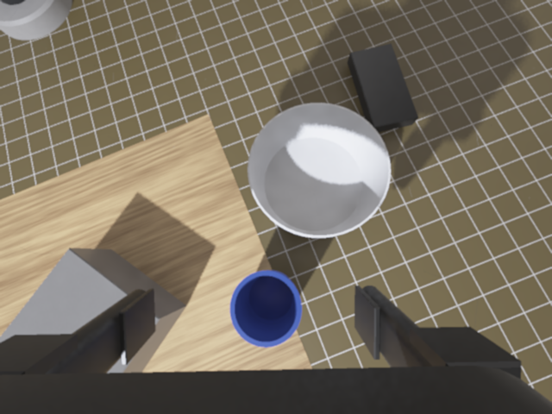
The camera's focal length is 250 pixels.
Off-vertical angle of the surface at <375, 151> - 7 degrees
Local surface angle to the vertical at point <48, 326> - 90 degrees
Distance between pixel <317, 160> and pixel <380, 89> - 90 mm
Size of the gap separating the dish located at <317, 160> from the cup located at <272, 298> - 30 mm
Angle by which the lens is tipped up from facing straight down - 12 degrees
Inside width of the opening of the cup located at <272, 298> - 40 mm
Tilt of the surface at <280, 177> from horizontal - 0 degrees
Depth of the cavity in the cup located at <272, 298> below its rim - 47 mm
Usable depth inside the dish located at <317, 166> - 41 mm
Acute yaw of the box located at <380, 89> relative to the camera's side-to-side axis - 78 degrees
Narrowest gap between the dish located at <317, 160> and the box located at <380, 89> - 25 mm
